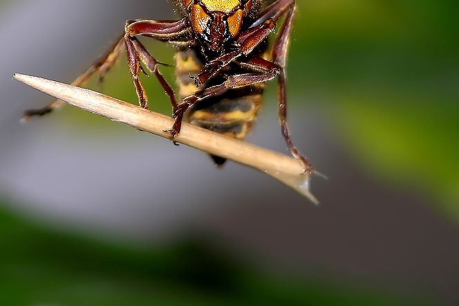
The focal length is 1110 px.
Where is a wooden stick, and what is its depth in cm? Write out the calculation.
Position in the image: (185, 136)
Opposite edges: (15, 74), (307, 178)
Span in the image = sqrt((307 - 15)^2 + (178 - 74)^2) = 310 px
Real span: about 2.1 cm
Depth = focal length * real span / span in the image = 1110 * 2.1 / 310 = 7.5 cm
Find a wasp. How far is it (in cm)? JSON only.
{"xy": [216, 30], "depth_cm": 8.2}
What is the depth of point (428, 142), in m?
0.111
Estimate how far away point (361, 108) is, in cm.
11.4
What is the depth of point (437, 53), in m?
0.113
